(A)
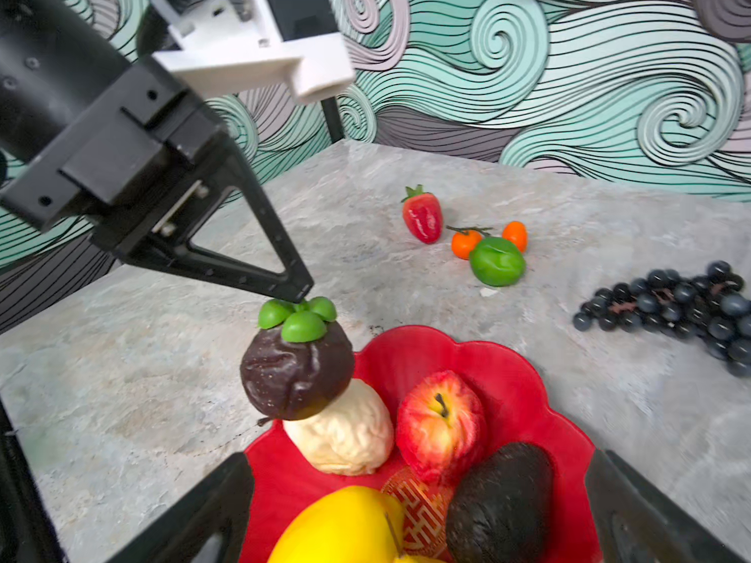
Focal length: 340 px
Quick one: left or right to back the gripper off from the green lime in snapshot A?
Left
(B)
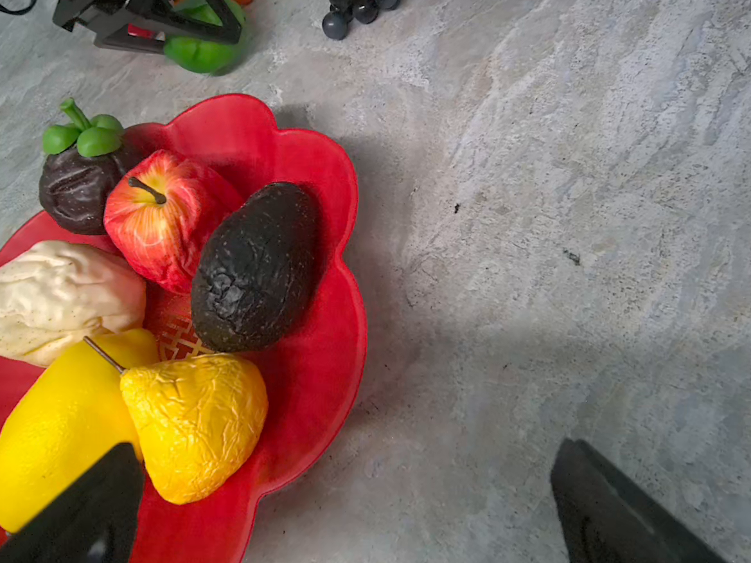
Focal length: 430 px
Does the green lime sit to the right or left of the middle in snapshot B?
Left
